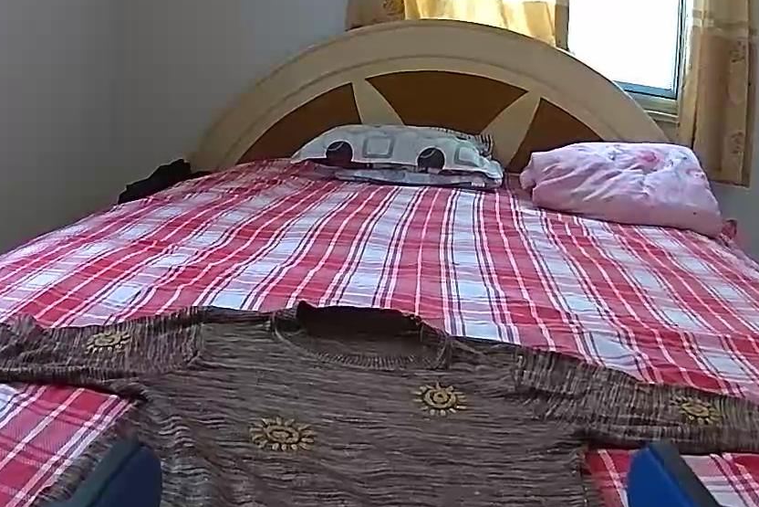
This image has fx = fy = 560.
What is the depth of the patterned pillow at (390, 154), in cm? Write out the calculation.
Actual size ≈ 59.2 cm
Edge pixels: (301, 148), (495, 161)
Size in the image = √((495 − 301)² + (161 − 148)²) = 194 px
Distance = focal length × actual size / size in the image = 560 × 59.2 / 194 = 170.9 cm
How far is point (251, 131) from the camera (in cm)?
205.2
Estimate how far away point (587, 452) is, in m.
0.434
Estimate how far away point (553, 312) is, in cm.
76.1
